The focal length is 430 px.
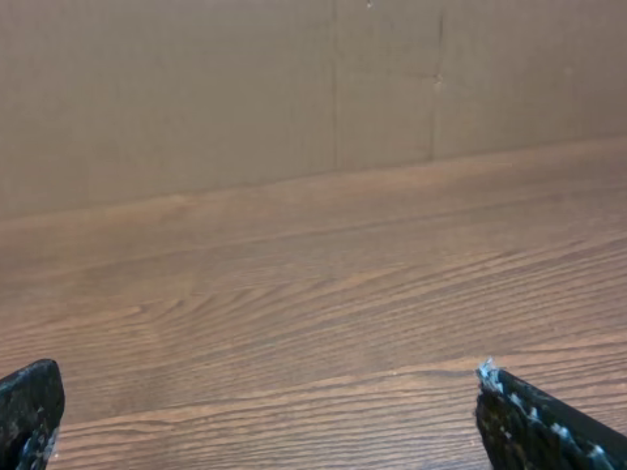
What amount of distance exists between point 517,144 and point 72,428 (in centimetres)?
69.0

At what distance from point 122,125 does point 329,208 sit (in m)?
0.300

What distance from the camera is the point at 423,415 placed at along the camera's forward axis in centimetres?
28.3

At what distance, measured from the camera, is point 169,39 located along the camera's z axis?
515mm

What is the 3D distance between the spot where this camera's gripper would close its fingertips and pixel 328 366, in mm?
236

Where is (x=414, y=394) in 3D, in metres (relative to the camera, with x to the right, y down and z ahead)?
(0.069, 0.110, 0.297)

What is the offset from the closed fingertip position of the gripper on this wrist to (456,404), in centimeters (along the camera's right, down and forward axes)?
(10.4, 7.9, 19.5)

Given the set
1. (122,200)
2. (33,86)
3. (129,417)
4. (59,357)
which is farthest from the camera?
(122,200)

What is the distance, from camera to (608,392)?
29.4cm

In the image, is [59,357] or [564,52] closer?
[59,357]

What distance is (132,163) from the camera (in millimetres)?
578

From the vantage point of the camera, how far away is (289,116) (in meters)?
0.593

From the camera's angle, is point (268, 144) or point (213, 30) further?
point (268, 144)

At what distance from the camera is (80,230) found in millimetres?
528

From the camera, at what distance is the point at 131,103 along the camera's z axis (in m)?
0.541

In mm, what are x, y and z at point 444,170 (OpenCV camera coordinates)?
(185, -92, 622)

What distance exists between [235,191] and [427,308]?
33.7cm

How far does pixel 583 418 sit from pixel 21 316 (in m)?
0.454

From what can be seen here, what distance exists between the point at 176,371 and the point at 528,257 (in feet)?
1.122

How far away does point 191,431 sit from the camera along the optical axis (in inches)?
10.88

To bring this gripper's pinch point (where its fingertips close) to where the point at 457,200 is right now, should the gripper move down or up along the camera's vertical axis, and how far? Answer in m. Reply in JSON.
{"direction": "up", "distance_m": 0.077}

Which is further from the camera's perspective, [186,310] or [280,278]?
[280,278]

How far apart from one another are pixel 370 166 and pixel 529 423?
0.587 meters

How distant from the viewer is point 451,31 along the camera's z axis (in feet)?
1.913

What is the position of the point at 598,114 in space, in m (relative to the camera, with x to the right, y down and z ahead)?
(0.438, -0.187, 0.688)

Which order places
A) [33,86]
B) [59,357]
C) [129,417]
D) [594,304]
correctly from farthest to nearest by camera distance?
[33,86], [594,304], [59,357], [129,417]

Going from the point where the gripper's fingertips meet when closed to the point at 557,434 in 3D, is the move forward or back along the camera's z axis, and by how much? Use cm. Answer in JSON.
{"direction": "back", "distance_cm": 1.9}
